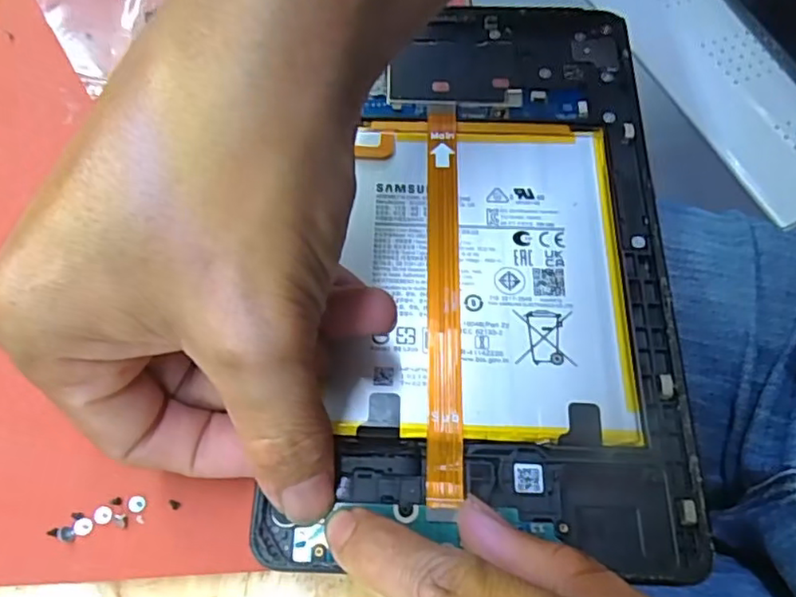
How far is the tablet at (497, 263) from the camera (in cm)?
20.3
